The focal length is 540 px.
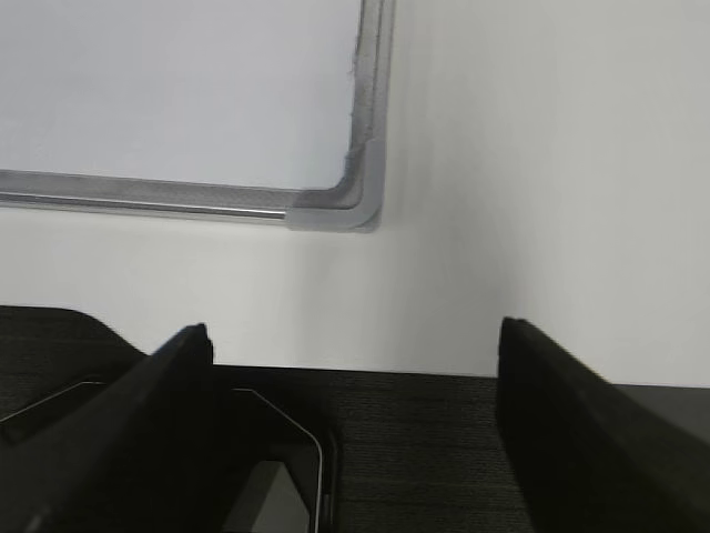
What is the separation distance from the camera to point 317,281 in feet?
0.901

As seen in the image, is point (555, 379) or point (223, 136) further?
point (223, 136)

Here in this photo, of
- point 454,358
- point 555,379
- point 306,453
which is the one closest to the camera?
point 555,379

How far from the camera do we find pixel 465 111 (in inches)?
11.30

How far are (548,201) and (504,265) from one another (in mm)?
41

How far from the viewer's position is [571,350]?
26.8 centimetres

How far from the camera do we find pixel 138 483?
8.1 centimetres

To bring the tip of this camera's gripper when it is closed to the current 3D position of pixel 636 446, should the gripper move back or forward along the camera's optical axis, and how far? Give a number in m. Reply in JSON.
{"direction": "back", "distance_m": 0.047}

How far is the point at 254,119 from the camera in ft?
0.918

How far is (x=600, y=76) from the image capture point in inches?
11.33

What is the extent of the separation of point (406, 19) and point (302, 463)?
0.843 m

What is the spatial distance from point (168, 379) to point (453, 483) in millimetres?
988

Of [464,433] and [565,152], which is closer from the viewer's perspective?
[565,152]

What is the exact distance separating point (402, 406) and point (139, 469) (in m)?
0.948

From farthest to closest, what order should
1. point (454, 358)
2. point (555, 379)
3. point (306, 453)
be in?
point (306, 453), point (454, 358), point (555, 379)

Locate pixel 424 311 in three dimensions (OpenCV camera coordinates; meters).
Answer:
(0.033, 0.032, 0.271)

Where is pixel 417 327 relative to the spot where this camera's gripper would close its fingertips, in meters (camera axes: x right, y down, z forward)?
(0.031, 0.015, 0.149)

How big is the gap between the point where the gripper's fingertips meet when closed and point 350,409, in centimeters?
91.0

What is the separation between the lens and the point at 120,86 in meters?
0.288

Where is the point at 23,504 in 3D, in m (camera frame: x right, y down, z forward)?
(-0.037, 0.028, 0.060)

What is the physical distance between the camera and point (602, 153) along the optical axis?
11.08 inches

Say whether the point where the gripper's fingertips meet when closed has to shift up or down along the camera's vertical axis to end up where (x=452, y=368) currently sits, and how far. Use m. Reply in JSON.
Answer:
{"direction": "down", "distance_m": 0.034}

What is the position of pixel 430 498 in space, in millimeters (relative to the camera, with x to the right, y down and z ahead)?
(130, 447, 973)

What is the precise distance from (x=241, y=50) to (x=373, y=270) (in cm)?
13.5

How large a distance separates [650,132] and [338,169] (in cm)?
16.1

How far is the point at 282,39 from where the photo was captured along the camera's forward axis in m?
0.287

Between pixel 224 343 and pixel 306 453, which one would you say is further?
pixel 306 453
